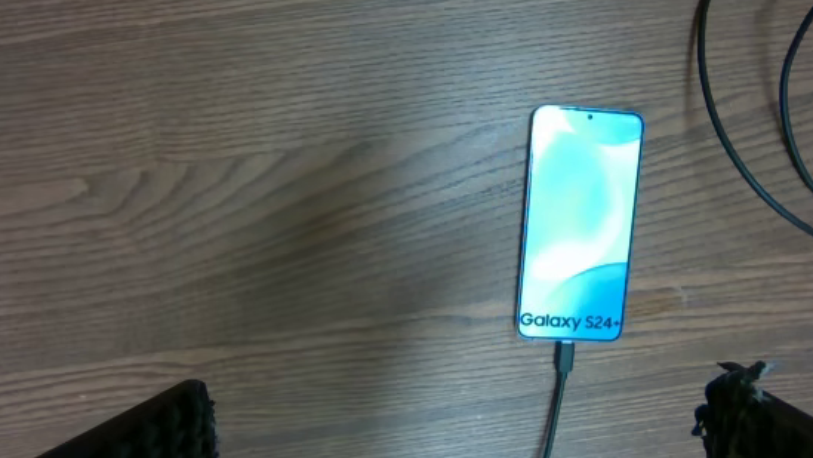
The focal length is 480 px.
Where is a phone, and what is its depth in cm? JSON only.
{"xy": [584, 140], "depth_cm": 31.9}
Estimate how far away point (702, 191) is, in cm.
33.7
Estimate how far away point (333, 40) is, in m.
0.309
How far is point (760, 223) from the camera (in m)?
0.342
